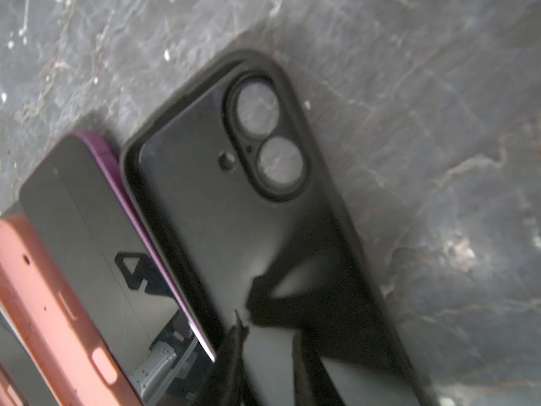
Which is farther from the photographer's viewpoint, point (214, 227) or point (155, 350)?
point (155, 350)

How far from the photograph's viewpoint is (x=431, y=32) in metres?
0.061

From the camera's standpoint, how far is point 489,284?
0.235 feet

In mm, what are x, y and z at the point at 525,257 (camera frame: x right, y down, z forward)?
(70, 14, 67)

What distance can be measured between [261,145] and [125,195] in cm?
6.3

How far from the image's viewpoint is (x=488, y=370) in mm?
78

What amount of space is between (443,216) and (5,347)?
31.3 cm

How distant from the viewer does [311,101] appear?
2.93 inches

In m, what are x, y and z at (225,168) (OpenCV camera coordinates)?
(-0.017, -0.012, 0.090)

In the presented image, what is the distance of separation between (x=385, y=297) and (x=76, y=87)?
5.85 inches

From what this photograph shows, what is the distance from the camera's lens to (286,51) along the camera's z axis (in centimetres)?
7.3

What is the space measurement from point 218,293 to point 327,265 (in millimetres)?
52

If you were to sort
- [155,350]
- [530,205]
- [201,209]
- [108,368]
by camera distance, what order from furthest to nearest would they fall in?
1. [108,368]
2. [155,350]
3. [201,209]
4. [530,205]

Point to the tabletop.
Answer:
(459,133)

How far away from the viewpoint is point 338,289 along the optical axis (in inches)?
3.39

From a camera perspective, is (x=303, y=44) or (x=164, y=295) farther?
(x=164, y=295)

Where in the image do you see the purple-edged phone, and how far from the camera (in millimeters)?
(87, 223), 111 millimeters

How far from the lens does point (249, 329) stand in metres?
0.106

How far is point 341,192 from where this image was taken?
0.079 m
